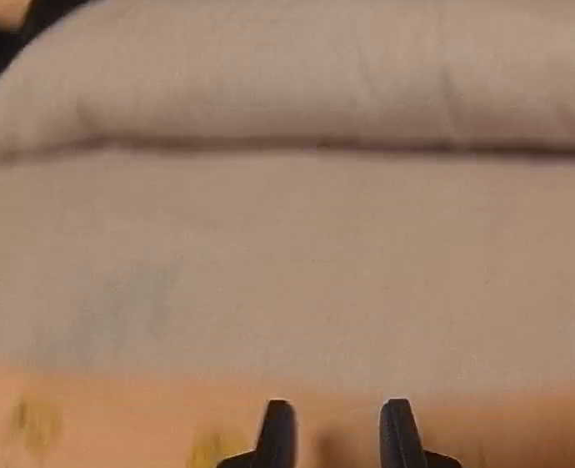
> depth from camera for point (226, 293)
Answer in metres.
approximately 0.23 m
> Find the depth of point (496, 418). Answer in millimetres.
approximately 149 mm
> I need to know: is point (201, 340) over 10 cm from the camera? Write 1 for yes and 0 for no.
1
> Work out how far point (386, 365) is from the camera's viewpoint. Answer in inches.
approximately 7 in
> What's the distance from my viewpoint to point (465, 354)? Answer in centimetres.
approximately 18 cm
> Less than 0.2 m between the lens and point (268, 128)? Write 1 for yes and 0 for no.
0
